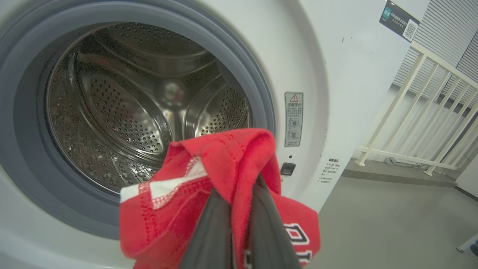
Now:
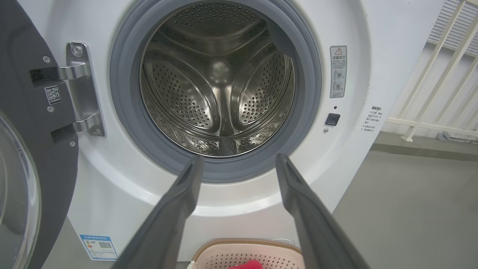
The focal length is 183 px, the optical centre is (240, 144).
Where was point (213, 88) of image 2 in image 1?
[165, 111]
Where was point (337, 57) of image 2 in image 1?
[292, 104]
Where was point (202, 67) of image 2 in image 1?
[151, 87]
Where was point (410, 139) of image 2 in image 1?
[362, 163]
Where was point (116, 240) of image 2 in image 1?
out of view
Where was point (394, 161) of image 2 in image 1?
[349, 185]
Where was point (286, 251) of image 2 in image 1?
out of view
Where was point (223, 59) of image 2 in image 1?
[178, 80]
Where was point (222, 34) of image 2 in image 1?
[177, 53]
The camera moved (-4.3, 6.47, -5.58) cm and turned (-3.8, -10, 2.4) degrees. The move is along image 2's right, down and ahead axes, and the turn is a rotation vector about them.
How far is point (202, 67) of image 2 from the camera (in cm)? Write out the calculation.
Match in image 1: (151, 87)
Lens distortion: small
Corrected for the turn = (151, 87) rotated by (3.8, 10, -2.4) degrees = (184, 81)
Disparity in x = 184 − 202 = -18 px
Pixels from centre = 184 − 240 = -56 px
Depth = (focal length × move right − pixels from centre × move ahead) ÷ disparity = (183 × (-4.3) − (-56) × (-5.58)) ÷ (-18) = (-786.9 − 312.48) ÷ (-18) = -1099.38 ÷ (-18) = 61.1 cm
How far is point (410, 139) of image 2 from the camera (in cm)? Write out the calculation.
Match in image 1: (362, 163)
Lens distortion: too large to triangulate
Depth ≈ 154.4 cm
